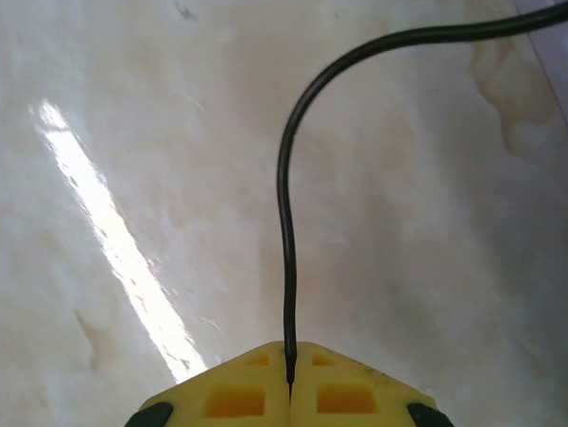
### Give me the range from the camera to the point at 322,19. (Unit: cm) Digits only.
13.8

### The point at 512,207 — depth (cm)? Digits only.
14.7

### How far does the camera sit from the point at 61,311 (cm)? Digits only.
14.4

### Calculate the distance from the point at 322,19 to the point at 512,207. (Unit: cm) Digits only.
10.4

